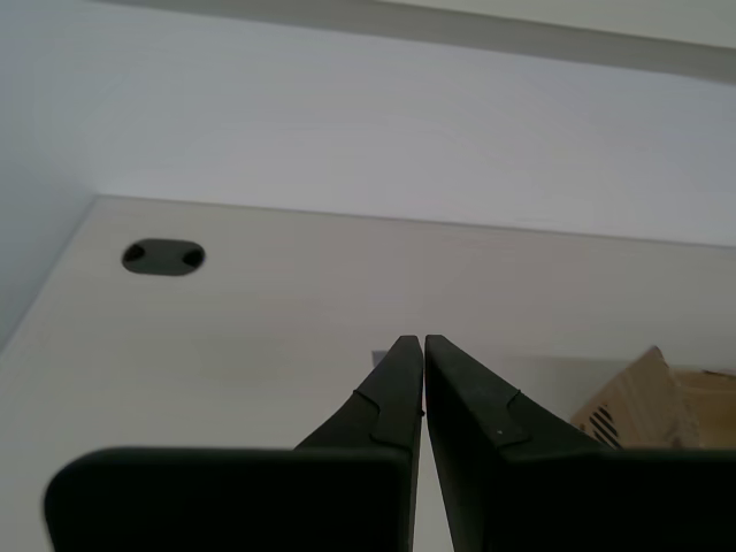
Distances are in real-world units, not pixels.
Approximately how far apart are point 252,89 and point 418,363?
49.0 centimetres

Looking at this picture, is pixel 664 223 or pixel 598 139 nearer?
pixel 598 139

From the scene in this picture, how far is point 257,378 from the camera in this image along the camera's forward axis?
46.8 cm

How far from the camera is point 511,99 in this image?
521 mm

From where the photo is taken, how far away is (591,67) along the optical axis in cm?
49.6

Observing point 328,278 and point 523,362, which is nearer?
point 523,362

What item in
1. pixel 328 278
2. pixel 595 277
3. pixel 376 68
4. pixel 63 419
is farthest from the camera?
pixel 595 277

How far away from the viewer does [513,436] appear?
6.0cm

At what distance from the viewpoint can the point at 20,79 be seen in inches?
18.62

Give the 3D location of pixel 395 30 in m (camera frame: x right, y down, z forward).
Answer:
(0.018, -0.257, 0.457)

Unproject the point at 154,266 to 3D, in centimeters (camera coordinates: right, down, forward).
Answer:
(-26.9, -2.0, 54.5)

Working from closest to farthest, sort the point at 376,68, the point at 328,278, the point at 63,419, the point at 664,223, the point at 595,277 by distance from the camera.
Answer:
1. the point at 63,419
2. the point at 376,68
3. the point at 328,278
4. the point at 595,277
5. the point at 664,223

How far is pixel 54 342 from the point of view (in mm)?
468

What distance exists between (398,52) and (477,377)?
0.472 metres

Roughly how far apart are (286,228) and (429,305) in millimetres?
219

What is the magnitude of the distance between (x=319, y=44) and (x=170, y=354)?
35.9cm

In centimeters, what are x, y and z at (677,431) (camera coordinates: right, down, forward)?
(22.1, 10.9, 33.0)

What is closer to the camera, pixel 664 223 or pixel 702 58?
pixel 702 58

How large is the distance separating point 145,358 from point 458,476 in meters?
0.471

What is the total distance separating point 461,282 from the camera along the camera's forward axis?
1.930 feet

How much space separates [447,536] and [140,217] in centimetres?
52.4

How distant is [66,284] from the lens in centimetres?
51.3

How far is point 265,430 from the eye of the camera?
435 mm
